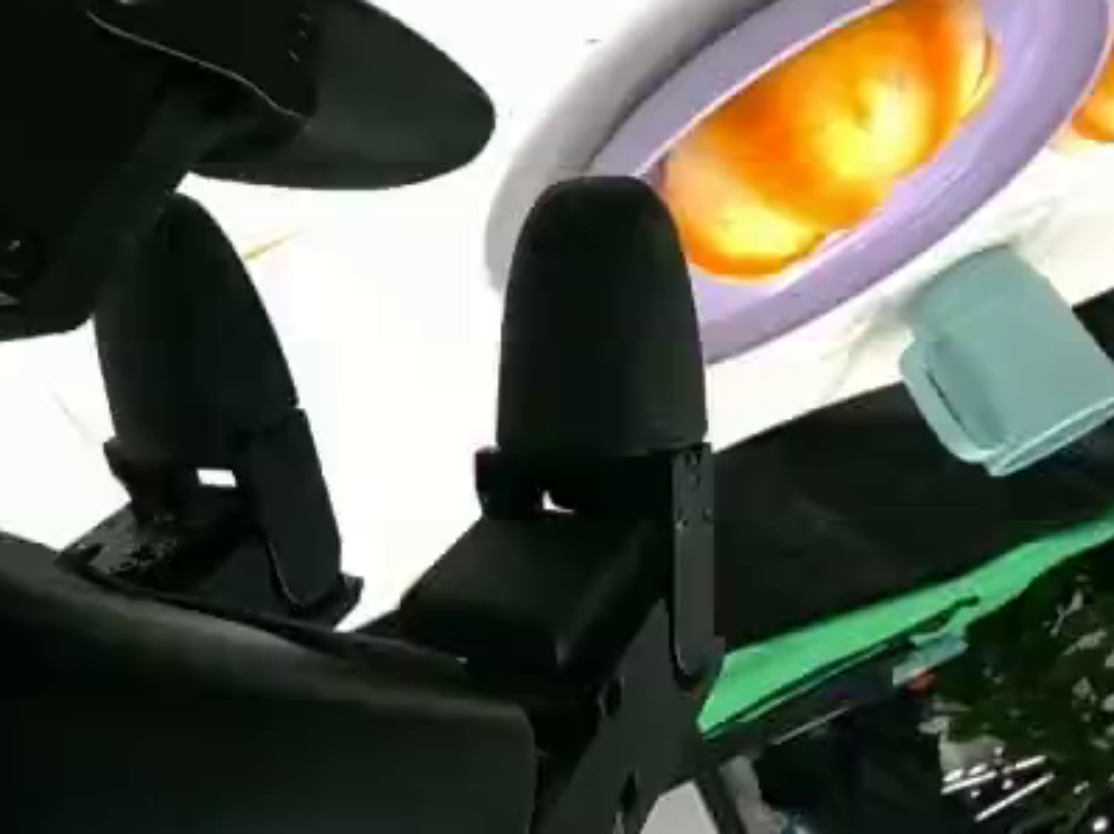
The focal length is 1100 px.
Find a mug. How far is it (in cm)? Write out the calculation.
Location: (1011, 359)
Edges: (928, 422), (1070, 309)
Apparent size = sqrt((1070 - 928)^2 + (422 - 309)^2) = 181 px
True size: about 8.6 cm
Distance = focal length * true size / apparent size = 1100 * 8.6 / 181 = 52.3 cm
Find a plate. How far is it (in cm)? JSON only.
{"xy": [1048, 71], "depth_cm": 34.4}
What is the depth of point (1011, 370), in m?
0.515
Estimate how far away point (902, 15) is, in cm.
26.1
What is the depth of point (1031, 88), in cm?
35.3
